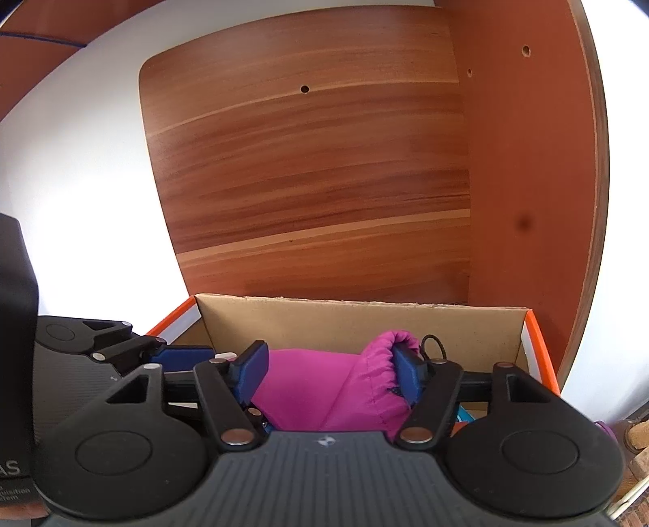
From the look of it, pixel (437, 324) is 19.4 cm from the camera.
As the crow flies, pixel (497, 102) to pixel (242, 275) is 29.6 cm.
For pixel (125, 234) versus pixel (497, 102), closer to the camera is pixel (497, 102).
Pixel (242, 275) is at a depth of 31.3 cm.
Pixel (125, 234) and pixel (437, 324) are 35.0 cm apart.
Pixel (305, 211) is at a depth of 28.6 cm.
The range from the camera to pixel (532, 73) is 12.4 cm.
